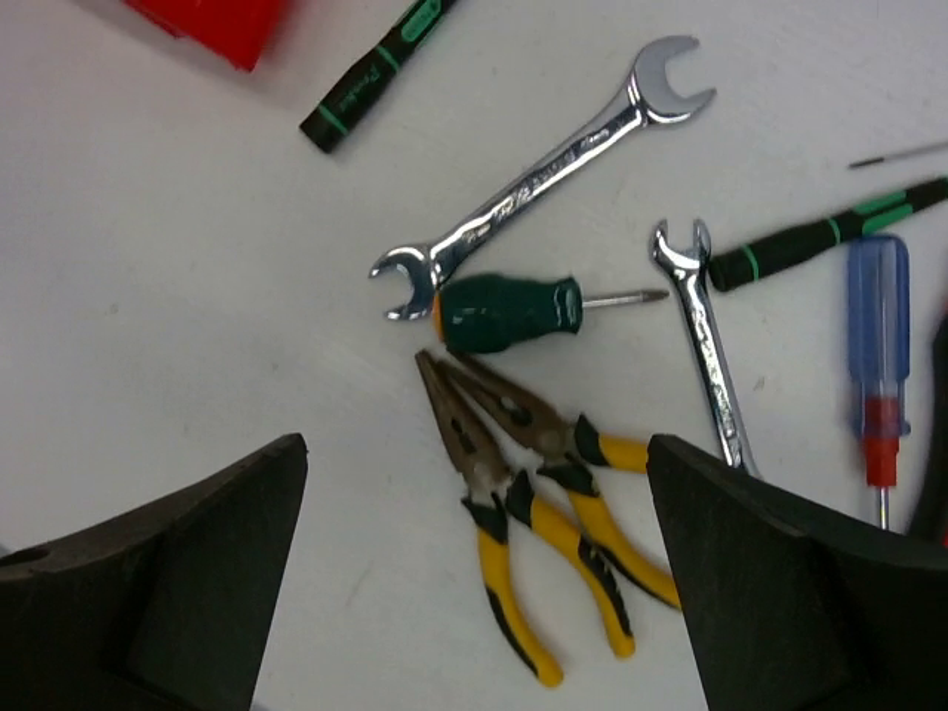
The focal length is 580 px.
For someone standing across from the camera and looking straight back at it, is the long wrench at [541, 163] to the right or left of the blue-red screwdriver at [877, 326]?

right

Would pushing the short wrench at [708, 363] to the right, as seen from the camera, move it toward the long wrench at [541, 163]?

no

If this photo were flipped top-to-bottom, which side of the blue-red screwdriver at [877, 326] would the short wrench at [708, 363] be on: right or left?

left

